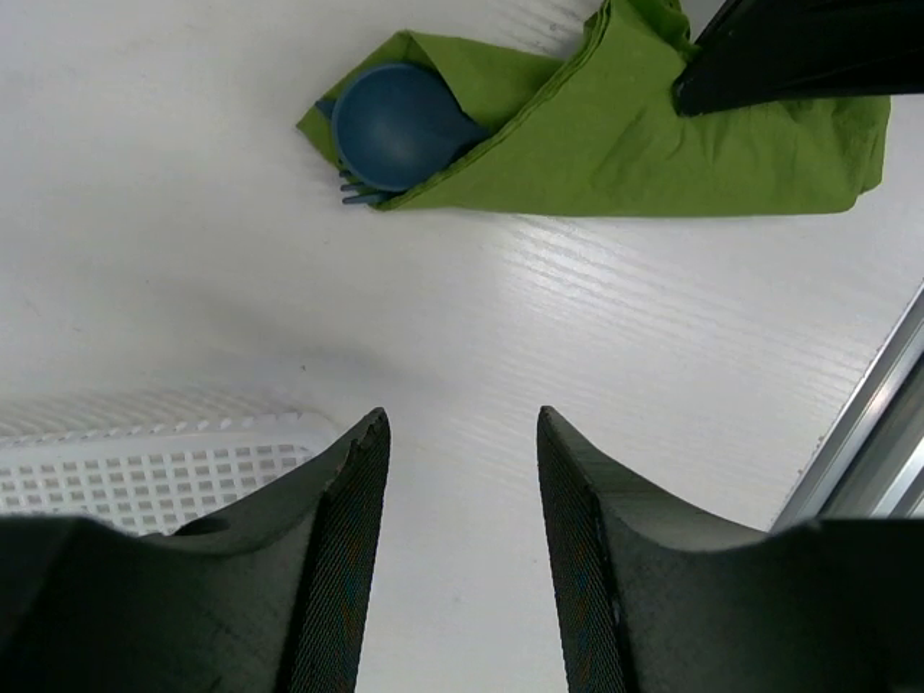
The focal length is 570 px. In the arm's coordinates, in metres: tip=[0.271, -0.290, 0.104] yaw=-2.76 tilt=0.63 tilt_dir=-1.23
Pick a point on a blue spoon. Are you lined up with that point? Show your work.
Blue spoon: pixel (397, 121)
Where the gripper would land if lowered vertically: (456, 336)
Error right in the picture ~ -0.018 m
Error up in the picture ~ 0.081 m
Picture right, in the arm's axes = (cos(yaw), sin(yaw)) = (cos(-2.76), sin(-2.76)) = (-0.928, -0.372)
Picture up, in the arm's axes = (-sin(yaw), cos(yaw)) = (0.372, -0.928)
Move = error right * picture right + error up * picture up = -0.018 * (-0.928, -0.372) + 0.081 * (0.372, -0.928) = (0.047, -0.068) m
Goal = tip + move = (0.271, -0.290) + (0.047, -0.068) = (0.318, -0.358) m
Distance to move = sqrt(0.047**2 + (-0.068)**2) = 0.083 m
Lined up (within 0.02 m)? 0.083 >= 0.02, so no
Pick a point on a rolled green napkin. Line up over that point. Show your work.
Rolled green napkin: pixel (650, 137)
Where the gripper would land if lowered vertically: (456, 336)
Error right in the picture ~ 0.063 m
Error up in the picture ~ 0.075 m
Picture right, in the arm's axes = (cos(yaw), sin(yaw)) = (cos(-2.76), sin(-2.76)) = (-0.928, -0.372)
Picture up, in the arm's axes = (-sin(yaw), cos(yaw)) = (0.372, -0.928)
Move = error right * picture right + error up * picture up = 0.063 * (-0.928, -0.372) + 0.075 * (0.372, -0.928) = (-0.031, -0.093) m
Goal = tip + move = (0.271, -0.290) + (-0.031, -0.093) = (0.240, -0.383) m
Distance to move = sqrt((-0.031)**2 + (-0.093)**2) = 0.098 m
Lined up already (within 0.02 m)? 0.098 >= 0.02, so no
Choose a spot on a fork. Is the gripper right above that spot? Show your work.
Fork: pixel (350, 186)
Where the gripper would land if lowered vertically: (456, 336)
Error right in the picture ~ -0.039 m
Error up in the picture ~ 0.061 m
Picture right, in the arm's axes = (cos(yaw), sin(yaw)) = (cos(-2.76), sin(-2.76)) = (-0.928, -0.372)
Picture up, in the arm's axes = (-sin(yaw), cos(yaw)) = (0.372, -0.928)
Move = error right * picture right + error up * picture up = -0.039 * (-0.928, -0.372) + 0.061 * (0.372, -0.928) = (0.059, -0.042) m
Goal = tip + move = (0.271, -0.290) + (0.059, -0.042) = (0.330, -0.332) m
Distance to move = sqrt(0.059**2 + (-0.042)**2) = 0.072 m
Lined up (within 0.02 m)? 0.072 >= 0.02, so no
